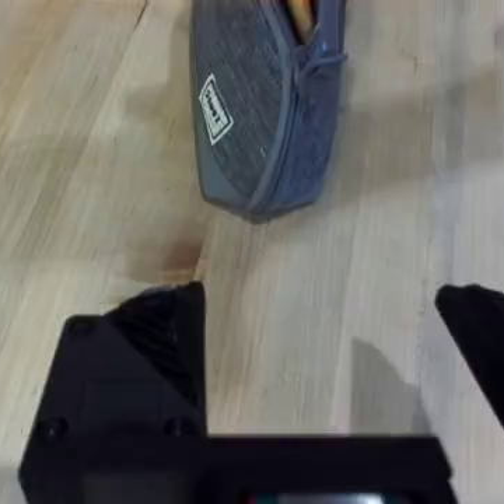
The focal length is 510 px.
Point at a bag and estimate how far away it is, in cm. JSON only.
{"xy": [252, 119], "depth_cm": 27.4}
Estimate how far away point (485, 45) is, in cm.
40.5
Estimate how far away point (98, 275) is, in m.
0.30
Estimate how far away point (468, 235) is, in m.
0.33
